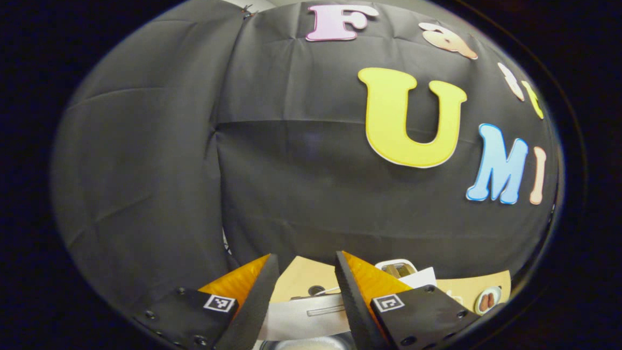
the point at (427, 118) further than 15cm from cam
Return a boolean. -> true
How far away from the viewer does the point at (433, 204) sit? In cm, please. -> It's about 34.9cm away.
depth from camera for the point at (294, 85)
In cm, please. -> I'd estimate 40.9cm.
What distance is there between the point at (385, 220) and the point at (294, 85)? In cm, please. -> Just about 47.6cm.
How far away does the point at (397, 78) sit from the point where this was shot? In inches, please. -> Depth: 12.0in.
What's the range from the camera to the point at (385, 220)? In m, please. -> Its depth is about 0.408m.
